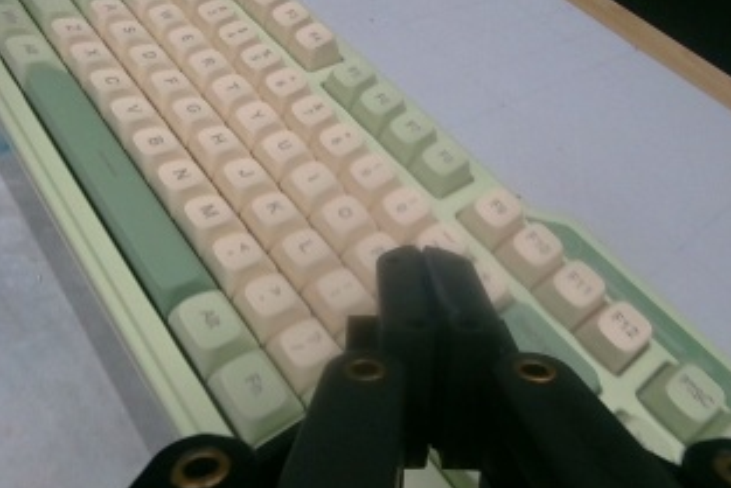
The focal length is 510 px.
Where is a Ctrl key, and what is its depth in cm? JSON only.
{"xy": [260, 405], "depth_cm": 13.2}
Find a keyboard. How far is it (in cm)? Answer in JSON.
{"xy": [239, 164], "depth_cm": 17.8}
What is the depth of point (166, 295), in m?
0.147
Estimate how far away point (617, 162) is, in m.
0.275
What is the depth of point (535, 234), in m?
0.173
